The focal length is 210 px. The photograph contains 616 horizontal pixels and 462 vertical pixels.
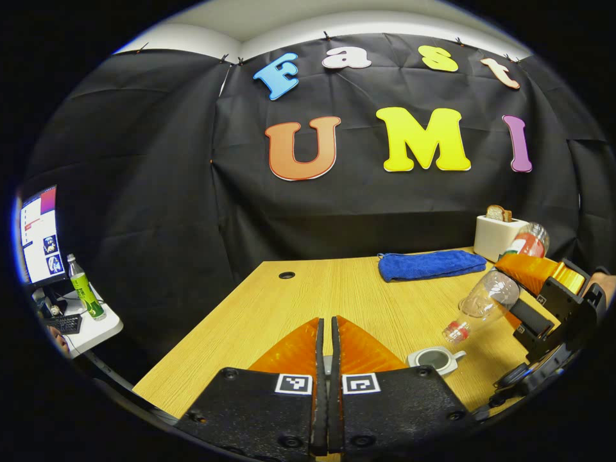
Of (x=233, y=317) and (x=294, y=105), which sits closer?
(x=233, y=317)

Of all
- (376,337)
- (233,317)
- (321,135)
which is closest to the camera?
(376,337)

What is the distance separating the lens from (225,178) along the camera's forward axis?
2.682ft

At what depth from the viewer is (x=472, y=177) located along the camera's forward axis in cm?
54.4

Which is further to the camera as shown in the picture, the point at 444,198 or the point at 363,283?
the point at 444,198

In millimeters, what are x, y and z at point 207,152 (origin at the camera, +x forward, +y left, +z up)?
(787, 462, 399)

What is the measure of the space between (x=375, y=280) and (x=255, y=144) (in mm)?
743

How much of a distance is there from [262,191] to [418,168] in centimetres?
58.9

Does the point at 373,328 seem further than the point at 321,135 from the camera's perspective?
No

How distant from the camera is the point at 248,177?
30.74 inches

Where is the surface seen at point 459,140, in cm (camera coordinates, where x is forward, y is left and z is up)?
(53.4, -54.9, 39.3)

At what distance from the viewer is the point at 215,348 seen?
278 mm

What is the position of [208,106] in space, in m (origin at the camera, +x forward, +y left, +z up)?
(0.752, 0.519, 0.696)

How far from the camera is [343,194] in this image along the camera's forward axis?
695 mm

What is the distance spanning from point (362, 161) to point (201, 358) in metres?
0.767

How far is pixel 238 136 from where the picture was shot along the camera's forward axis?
0.786 m

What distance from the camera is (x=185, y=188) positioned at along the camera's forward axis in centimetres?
70.9

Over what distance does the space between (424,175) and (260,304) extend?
2.245ft

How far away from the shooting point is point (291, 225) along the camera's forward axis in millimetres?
764

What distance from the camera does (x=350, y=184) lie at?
687 mm

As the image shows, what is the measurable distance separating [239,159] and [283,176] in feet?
0.756

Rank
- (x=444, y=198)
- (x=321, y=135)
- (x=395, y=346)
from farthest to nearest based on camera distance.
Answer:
(x=321, y=135) > (x=444, y=198) > (x=395, y=346)

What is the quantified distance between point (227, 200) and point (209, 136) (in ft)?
1.214
